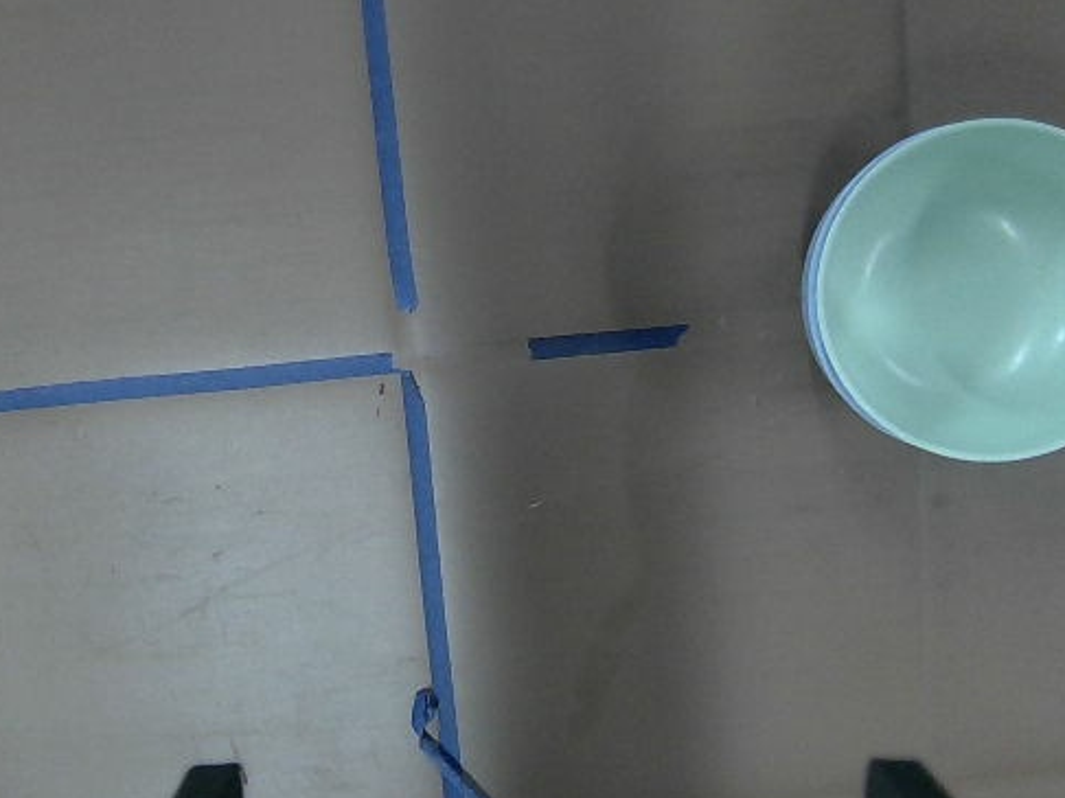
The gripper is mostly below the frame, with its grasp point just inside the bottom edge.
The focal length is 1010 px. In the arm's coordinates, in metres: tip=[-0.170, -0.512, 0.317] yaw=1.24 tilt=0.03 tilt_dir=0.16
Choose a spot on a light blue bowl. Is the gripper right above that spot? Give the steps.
Light blue bowl: at (985, 310)
Where the gripper would land: (498, 440)
Offset right in the image: about 0.222 m
Offset up in the image: about 0.058 m
Image right, in the arm's axes = (cos(yaw), sin(yaw)) = (cos(1.24), sin(1.24)) = (0.325, 0.946)
Image up, in the arm's axes = (-sin(yaw), cos(yaw)) = (-0.946, 0.325)
Move = offset right * image right + offset up * image up = 0.222 * (0.325, 0.946) + 0.058 * (-0.946, 0.325) = (0.017, 0.229) m
Goal = tip + move = (-0.170, -0.512) + (0.017, 0.229) = (-0.153, -0.283) m
Length of the move = sqrt(0.017^2 + 0.229^2) = 0.230 m
Lined up (within 0.02 m)? 0.230 >= 0.02, so no
